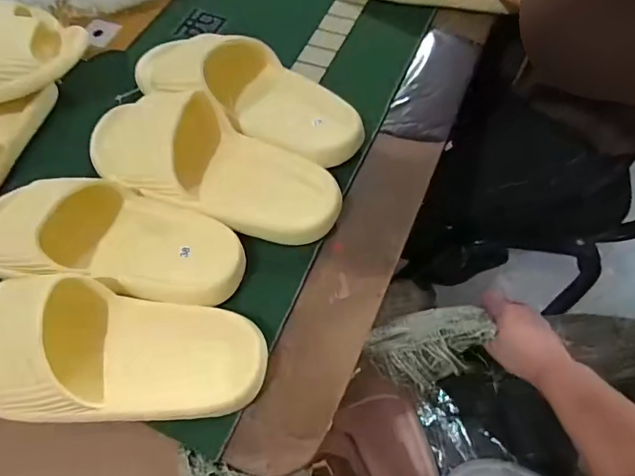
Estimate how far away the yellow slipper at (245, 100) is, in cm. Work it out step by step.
Edges: (145, 53), (363, 141)
Physical size across the view: about 24.2 cm
Apparent size = sqrt((363 - 145)^2 + (141 - 53)^2) = 235 px
Focal length: about 460 px
Depth = focal length * physical size / apparent size = 460 * 24.2 / 235 = 47.4 cm
